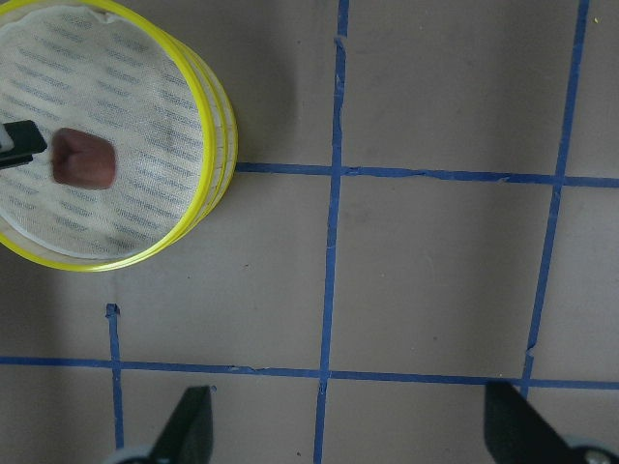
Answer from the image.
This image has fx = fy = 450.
the point at (585, 92) depth - 46 centimeters.
the point at (292, 409) distance from viewpoint - 54 centimeters.
straight-line distance the point at (585, 92) to the point at (484, 366) - 32 centimeters.
